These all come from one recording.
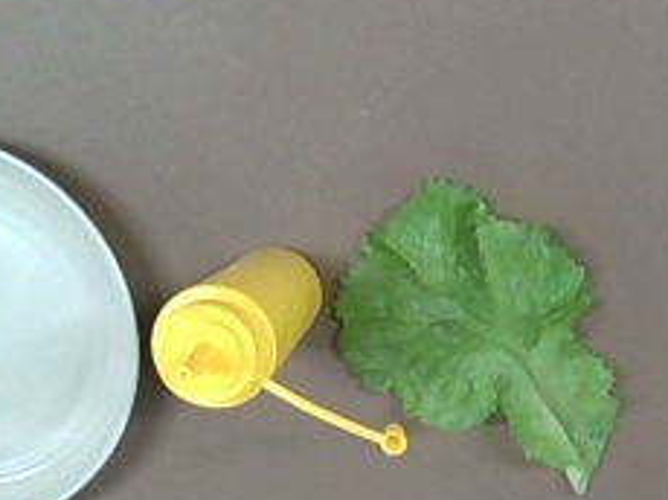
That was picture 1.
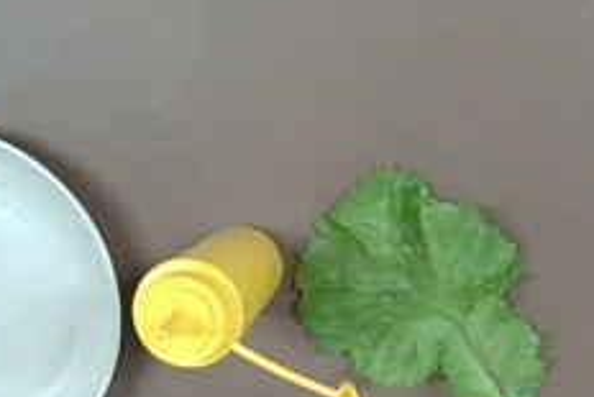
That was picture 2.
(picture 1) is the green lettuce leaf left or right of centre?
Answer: Right.
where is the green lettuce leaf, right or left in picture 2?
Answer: Right.
